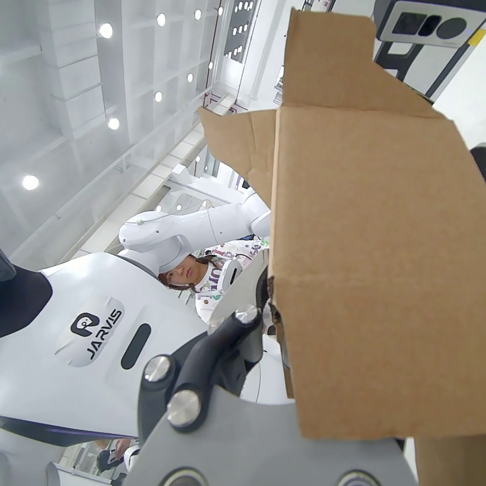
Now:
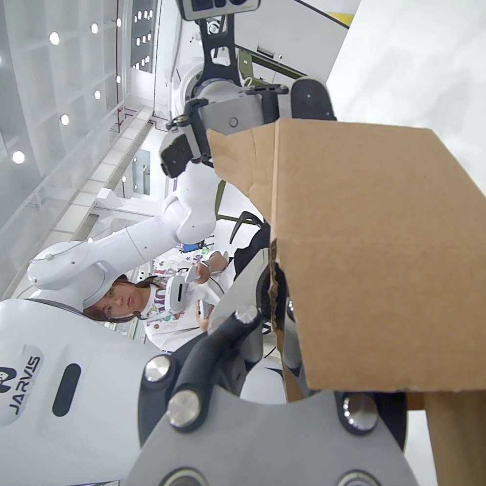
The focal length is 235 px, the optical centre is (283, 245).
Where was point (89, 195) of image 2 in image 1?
[166, 168]
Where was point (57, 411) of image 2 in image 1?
[124, 364]
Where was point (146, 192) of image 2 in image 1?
[214, 174]
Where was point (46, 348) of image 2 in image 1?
[128, 304]
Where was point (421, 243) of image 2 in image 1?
moved
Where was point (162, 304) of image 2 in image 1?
[215, 283]
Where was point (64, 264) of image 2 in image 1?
[150, 231]
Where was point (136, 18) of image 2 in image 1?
[237, 8]
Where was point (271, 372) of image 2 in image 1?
hidden
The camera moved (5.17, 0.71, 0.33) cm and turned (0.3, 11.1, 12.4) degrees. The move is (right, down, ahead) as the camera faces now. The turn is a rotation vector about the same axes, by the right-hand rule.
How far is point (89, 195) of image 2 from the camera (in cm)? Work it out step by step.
In image 1: (166, 168)
Lens distortion: too large to triangulate
Depth: about 500.2 cm
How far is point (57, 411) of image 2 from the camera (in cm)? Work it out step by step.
In image 1: (124, 364)
Lens distortion: too large to triangulate
Depth: about 27.8 cm
